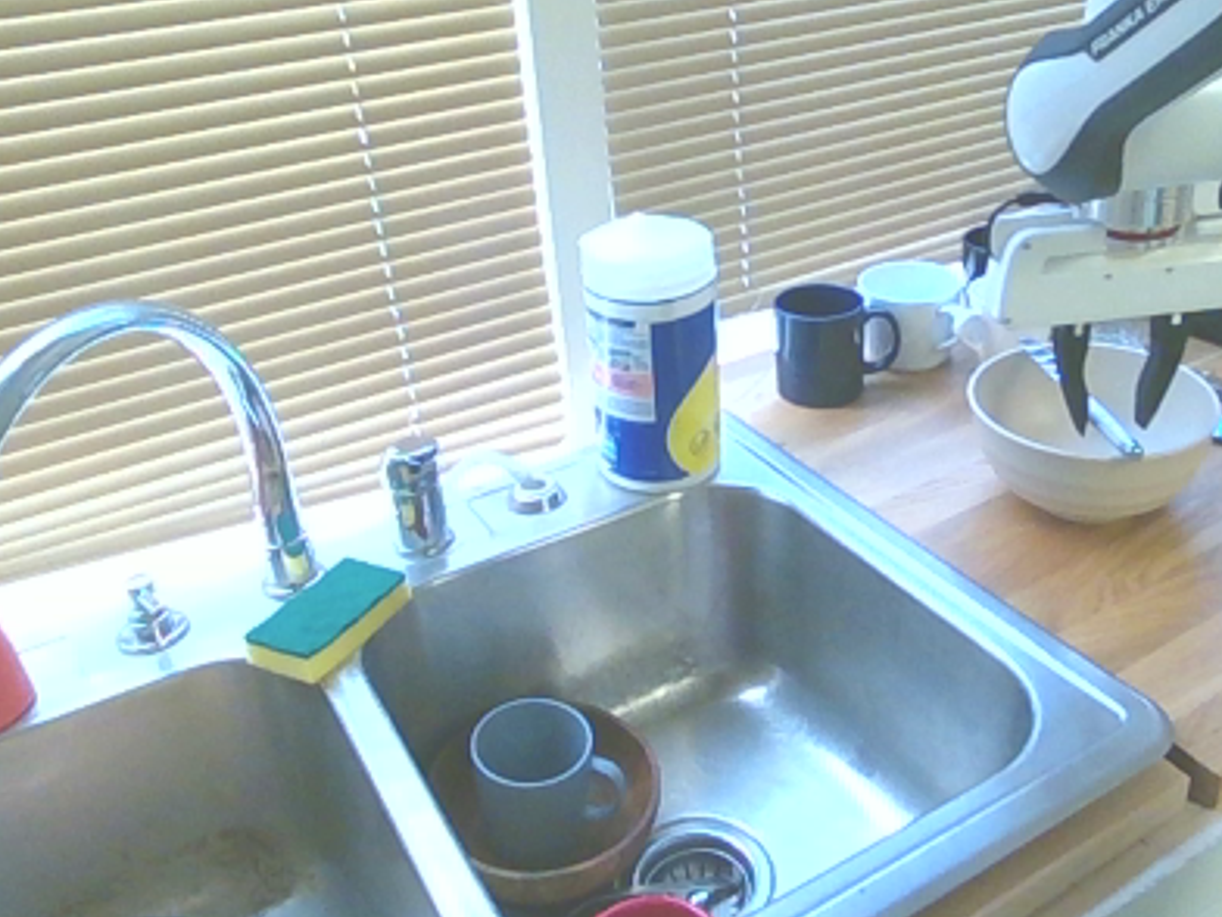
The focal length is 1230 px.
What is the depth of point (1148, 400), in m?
0.912
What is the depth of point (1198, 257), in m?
0.854
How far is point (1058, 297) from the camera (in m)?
0.852
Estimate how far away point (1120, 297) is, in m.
0.857
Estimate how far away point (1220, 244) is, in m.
0.852
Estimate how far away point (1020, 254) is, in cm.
83.5
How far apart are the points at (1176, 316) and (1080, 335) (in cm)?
7.1
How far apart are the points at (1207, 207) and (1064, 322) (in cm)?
12.2
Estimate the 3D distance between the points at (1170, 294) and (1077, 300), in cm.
6.8
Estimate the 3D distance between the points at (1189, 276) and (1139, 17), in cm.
30.0
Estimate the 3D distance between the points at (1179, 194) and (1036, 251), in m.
0.097
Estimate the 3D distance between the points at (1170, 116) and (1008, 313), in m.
0.211
